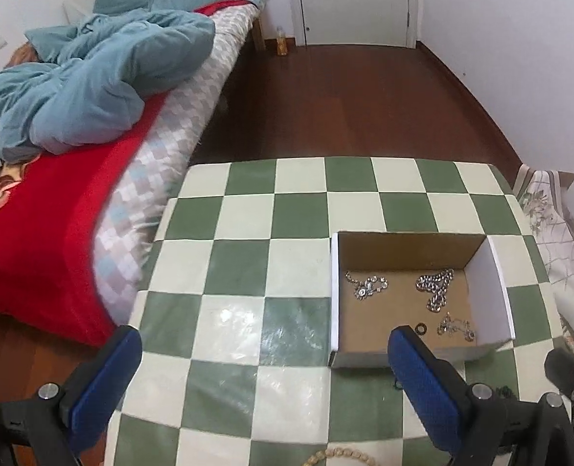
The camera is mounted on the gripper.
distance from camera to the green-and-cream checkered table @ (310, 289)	13.4 inches
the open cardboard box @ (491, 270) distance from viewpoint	10.4 inches
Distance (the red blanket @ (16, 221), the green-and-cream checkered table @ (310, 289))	21.2 inches
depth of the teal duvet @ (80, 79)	15.7 inches
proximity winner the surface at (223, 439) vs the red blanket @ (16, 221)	the surface at (223, 439)
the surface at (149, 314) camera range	13.1 inches
